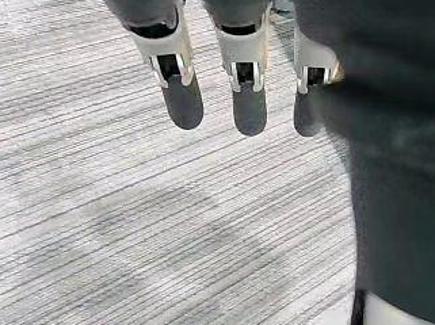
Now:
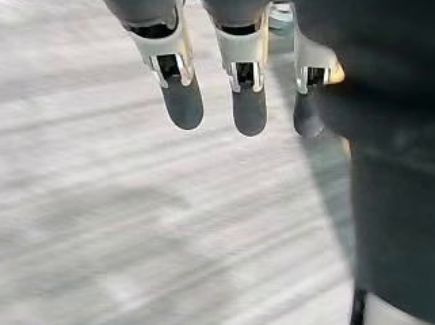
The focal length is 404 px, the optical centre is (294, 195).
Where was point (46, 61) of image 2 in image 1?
[62, 71]
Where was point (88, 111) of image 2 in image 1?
[110, 118]
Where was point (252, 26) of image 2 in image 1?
on the gripper
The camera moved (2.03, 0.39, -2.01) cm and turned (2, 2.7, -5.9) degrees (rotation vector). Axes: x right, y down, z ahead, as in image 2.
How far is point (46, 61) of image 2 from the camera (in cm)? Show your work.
Match in image 1: (62, 71)
Lens distortion: small
Corrected for the turn = (62, 71) rotated by (-2, -2.7, 5.9) degrees = (52, 59)
Disparity in x = 52 - 46 = 6 px, too small to triangulate
Depth by eye: about 52.7 cm
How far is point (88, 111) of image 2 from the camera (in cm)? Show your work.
Match in image 1: (110, 118)
Lens distortion: small
Corrected for the turn = (110, 118) rotated by (-2, -2.7, 5.9) degrees = (96, 111)
Disparity in x = 96 - 88 = 8 px, too small to triangulate
Depth by eye: about 53.7 cm
